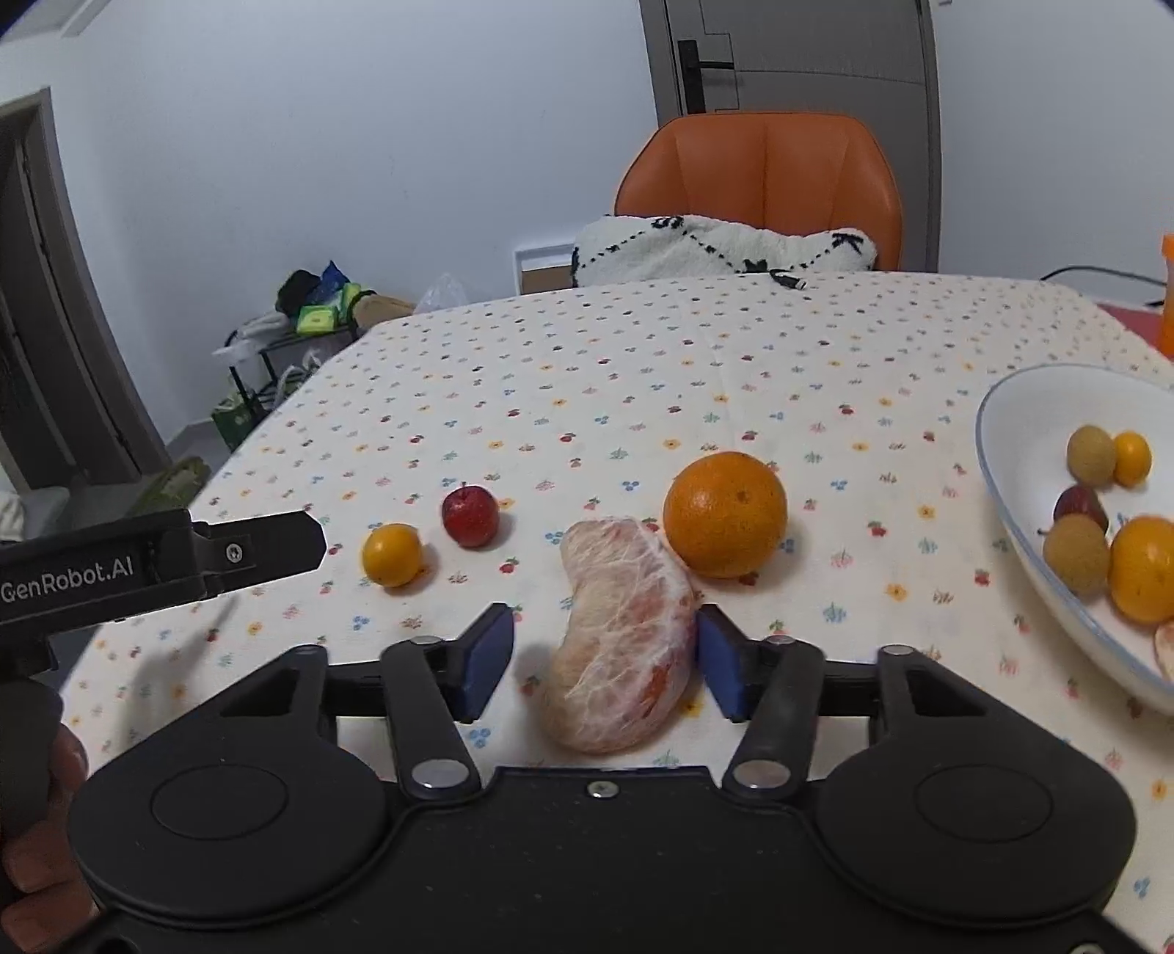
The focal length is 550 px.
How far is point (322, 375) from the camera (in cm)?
41.8
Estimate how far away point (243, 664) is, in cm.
18.0
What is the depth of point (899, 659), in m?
0.08
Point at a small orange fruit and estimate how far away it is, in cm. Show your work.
Position in the image: (727, 501)
Opposite edges: (681, 558), (770, 469)
Size in the image = √((770 − 681)² + (558 − 469)²) = 126 px
Physical size ≈ 4.2 cm
Depth = focal length × physical size ÷ size in the image = 550 × 4.2 ÷ 126 = 18.3 cm
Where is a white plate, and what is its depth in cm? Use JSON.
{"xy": [1029, 415], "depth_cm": 19.0}
